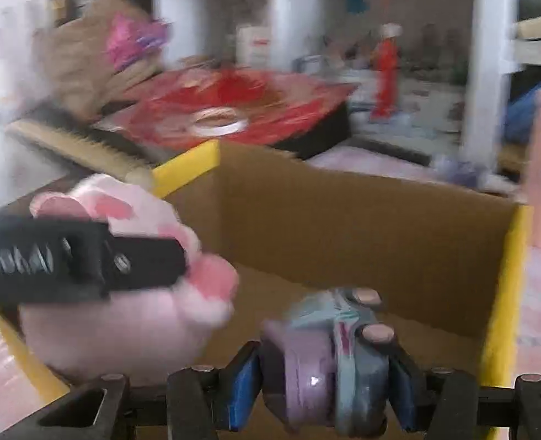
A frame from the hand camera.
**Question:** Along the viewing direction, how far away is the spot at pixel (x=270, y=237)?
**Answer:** 35.1 centimeters

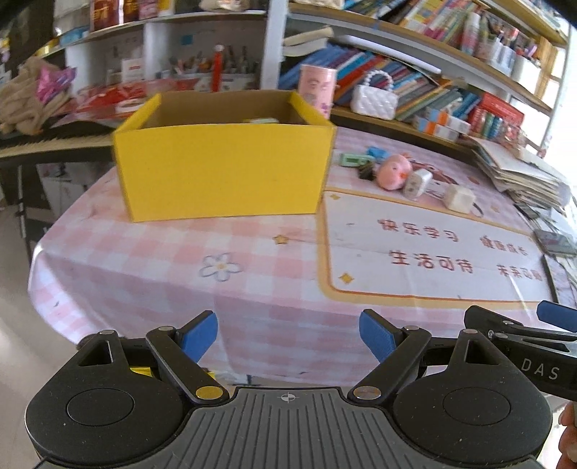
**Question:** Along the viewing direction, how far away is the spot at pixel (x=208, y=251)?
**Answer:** 27.6 centimeters

